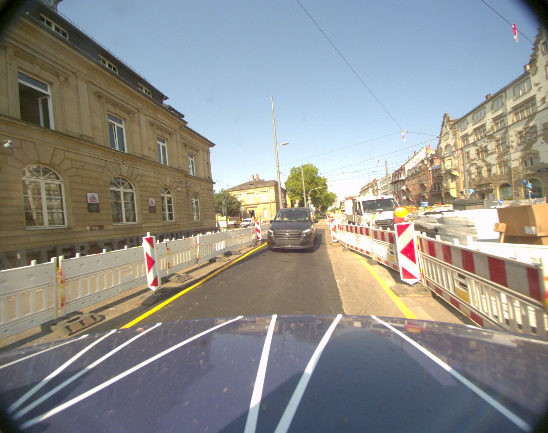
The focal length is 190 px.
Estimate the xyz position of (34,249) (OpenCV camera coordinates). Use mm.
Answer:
(-9577, 1220, 7648)

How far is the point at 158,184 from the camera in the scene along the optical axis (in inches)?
542

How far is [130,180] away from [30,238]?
17.5ft

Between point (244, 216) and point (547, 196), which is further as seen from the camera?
point (244, 216)

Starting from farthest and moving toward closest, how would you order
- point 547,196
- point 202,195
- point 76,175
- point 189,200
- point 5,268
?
1. point 547,196
2. point 202,195
3. point 189,200
4. point 76,175
5. point 5,268

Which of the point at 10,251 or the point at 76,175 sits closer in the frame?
the point at 10,251

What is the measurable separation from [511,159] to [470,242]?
4321 cm

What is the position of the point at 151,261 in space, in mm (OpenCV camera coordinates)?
(-2445, 838, 3799)

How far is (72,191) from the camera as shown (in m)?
8.97

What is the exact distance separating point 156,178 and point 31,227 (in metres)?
6.80

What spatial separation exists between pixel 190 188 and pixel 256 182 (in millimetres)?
34049

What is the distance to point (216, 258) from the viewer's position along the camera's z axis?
7.56 m

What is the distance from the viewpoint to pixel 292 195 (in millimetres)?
58027

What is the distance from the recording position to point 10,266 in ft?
22.6

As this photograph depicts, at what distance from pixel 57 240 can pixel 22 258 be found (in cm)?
145

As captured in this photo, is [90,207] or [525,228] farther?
[90,207]

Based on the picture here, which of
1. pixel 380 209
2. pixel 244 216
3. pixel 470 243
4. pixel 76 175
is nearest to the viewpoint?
pixel 470 243

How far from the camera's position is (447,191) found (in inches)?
1737

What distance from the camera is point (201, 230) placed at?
61.6ft

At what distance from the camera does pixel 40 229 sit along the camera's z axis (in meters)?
8.09

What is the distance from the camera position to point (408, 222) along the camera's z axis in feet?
29.7

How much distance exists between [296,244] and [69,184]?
10.7 m

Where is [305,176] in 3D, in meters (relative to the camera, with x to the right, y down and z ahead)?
(8.55, -12.08, 54.78)
